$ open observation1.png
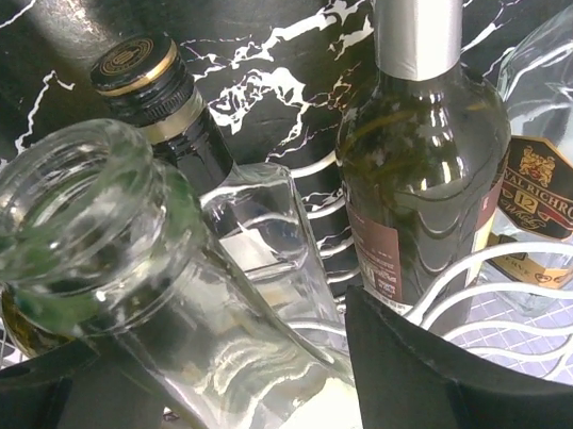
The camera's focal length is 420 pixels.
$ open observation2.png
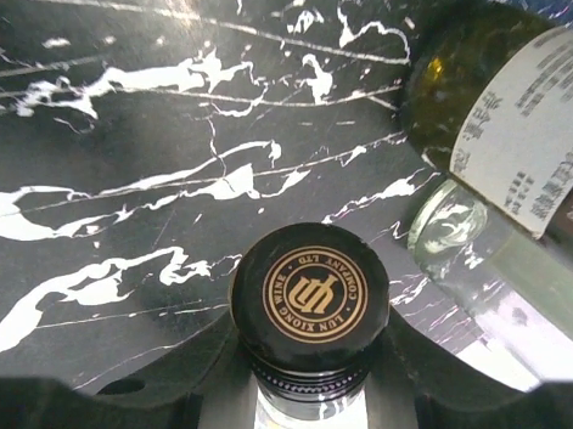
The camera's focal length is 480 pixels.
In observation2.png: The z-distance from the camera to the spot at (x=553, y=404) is 35 millimeters.
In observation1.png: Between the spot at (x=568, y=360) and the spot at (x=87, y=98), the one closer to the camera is the spot at (x=87, y=98).
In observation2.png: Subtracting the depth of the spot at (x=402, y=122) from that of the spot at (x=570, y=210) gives -59 millimeters.
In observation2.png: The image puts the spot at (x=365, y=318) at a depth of 104 millimeters.
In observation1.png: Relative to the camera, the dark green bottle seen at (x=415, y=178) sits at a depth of 178 millimeters.
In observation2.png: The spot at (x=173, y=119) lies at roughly 148 millimeters from the camera.
